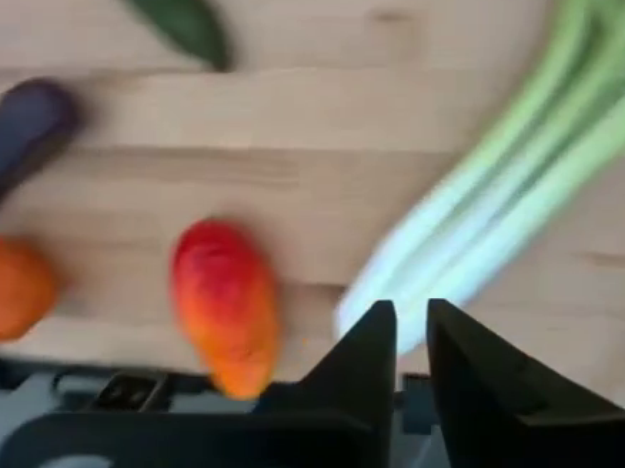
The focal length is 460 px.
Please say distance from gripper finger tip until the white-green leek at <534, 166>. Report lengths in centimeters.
From the end effector fingertips to the white-green leek at <534, 166> it is 17.1 cm.
